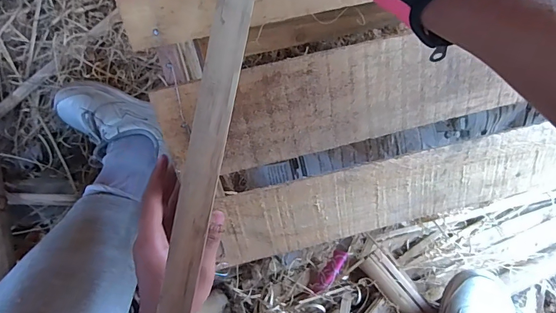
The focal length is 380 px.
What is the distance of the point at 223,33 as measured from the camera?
0.812 ft

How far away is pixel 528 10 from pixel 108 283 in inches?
21.04

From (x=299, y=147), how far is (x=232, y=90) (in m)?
0.12

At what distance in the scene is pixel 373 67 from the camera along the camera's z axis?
0.33 meters

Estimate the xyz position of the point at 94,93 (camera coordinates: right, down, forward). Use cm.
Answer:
(-32.6, -11.1, 67.1)

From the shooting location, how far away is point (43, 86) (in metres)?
0.74

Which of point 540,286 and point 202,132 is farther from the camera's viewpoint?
point 540,286

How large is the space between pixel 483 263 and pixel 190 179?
1.882ft

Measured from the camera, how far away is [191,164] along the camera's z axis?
25.3 cm

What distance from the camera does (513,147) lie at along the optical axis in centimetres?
40.8

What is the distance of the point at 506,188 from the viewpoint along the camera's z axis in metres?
0.44

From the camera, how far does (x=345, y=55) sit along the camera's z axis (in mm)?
322

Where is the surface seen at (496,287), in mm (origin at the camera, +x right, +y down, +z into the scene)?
(319, 191, 550)

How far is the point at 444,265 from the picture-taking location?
63.2 cm

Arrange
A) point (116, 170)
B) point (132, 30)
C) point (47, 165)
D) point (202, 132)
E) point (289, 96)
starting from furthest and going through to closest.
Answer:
point (47, 165) > point (116, 170) > point (289, 96) > point (132, 30) > point (202, 132)

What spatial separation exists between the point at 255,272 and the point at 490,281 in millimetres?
357

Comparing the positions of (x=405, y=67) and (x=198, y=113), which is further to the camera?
(x=405, y=67)

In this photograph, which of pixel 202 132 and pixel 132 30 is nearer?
pixel 202 132

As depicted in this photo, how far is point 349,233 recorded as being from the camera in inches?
16.86

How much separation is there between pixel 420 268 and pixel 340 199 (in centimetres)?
33.1

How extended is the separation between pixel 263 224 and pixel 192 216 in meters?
0.15

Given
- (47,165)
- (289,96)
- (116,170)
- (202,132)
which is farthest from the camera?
(47,165)

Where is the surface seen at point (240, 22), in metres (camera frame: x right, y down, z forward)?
(-0.024, -0.088, 0.247)
